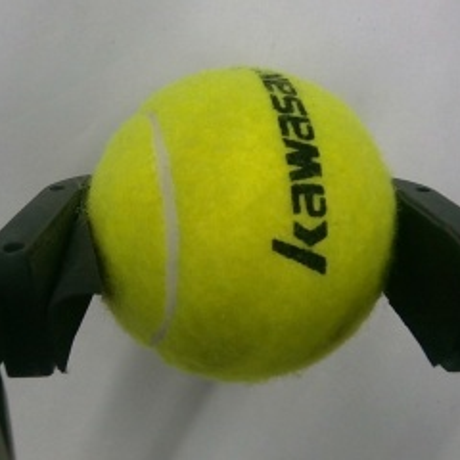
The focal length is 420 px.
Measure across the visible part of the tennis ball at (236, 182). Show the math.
True span ~ 5.2 cm
Edge pixels: (215, 71), (273, 375)
Span in pixels = sqrt((273 - 215)**2 + (375 - 71)**2) = 309 px
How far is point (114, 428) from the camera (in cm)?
14.8
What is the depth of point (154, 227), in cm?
6.0
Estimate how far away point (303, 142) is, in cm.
6.1
